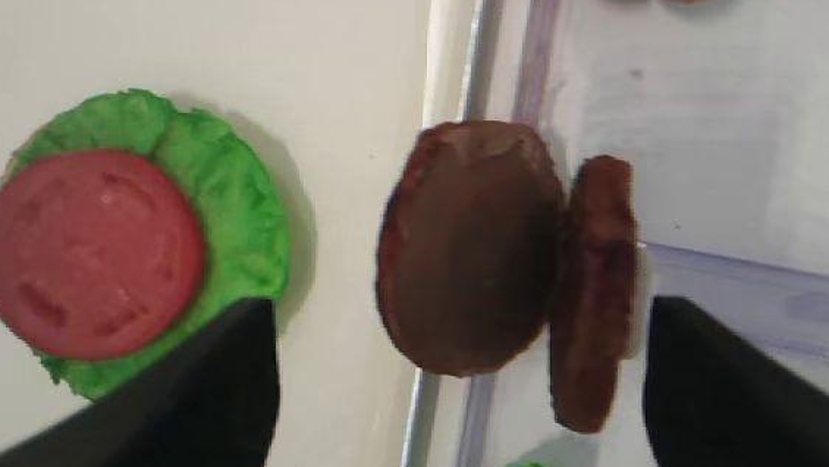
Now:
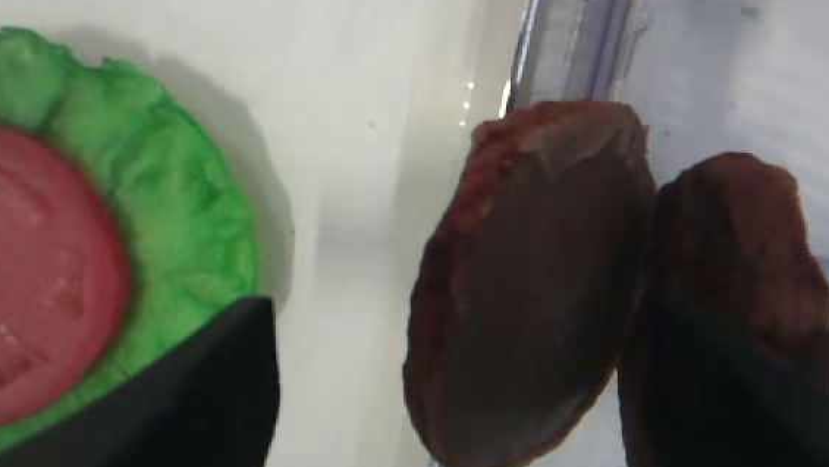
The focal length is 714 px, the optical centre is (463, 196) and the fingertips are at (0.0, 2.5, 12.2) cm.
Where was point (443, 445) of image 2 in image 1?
[401, 330]
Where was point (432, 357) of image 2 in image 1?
[387, 265]
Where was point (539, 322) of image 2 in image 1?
[467, 264]
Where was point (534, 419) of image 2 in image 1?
[474, 340]
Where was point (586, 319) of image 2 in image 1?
[509, 275]
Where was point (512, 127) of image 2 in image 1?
[439, 129]
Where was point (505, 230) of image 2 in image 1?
[434, 191]
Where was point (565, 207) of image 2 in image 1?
[479, 186]
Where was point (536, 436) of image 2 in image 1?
[477, 356]
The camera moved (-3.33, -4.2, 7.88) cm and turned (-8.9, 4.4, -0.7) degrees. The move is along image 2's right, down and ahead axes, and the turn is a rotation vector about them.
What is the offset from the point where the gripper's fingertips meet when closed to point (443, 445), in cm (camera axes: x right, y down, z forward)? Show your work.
Same point in image 1: (401, 330)
Lens distortion: small
With the camera's turn undone = (401, 330) rotated by (8.9, -4.4, 0.7) degrees = (346, 217)
Shift in y = 217 - 445 = -228 px
Pixels from centre = 217 - 196 = 21 px
Depth = (focal length * move down - pixels from centre * move ahead) / shift = (714 * (-4.2) - 21 * 7.88) / (-228) = (-2998.8 - 165.48) / (-228) = -3164.28 / (-228) = 13.9 cm
Right of the camera = (x - centre x) * depth / focal length = (443 - 463) * 13.9 / 714 = -0.4 cm
Down from the camera = (y - centre y) * depth / focal length = (445 - 196) * 13.9 / 714 = 4.8 cm
From the fingertips = (right, down, depth) - fingertips = (-0.4, 4.8, 13.9) - (0.0, 2.5, 12.2) = (-0.4, 2.3, 1.7) cm
If I closed now, would that point be between the fingertips? no
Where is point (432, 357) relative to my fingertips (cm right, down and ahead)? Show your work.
Same point in image 1: (387, 265)
Lens distortion: small
With the camera's turn undone = (387, 265) rotated by (8.9, -4.4, 0.7) degrees = (331, 153)
Shift in y = 153 - 357 = -204 px
Pixels from centre = 153 - 196 = -43 px
Depth = (focal length * move down - pixels from centre * move ahead) / shift = (714 * (-4.2) - (-43) * 7.88) / (-204) = (-2998.8 - (-338.84)) / (-204) = -2659.96 / (-204) = 13.0 cm
Right of the camera = (x - centre x) * depth / focal length = (432 - 463) * 13.0 / 714 = -0.6 cm
Down from the camera = (y - centre y) * depth / focal length = (357 - 196) * 13.0 / 714 = 2.9 cm
From the fingertips = (right, down, depth) - fingertips = (-0.6, 2.9, 13.0) - (0.0, 2.5, 12.2) = (-0.6, 0.4, 0.8) cm
If I closed now, would that point be between the fingertips? maybe
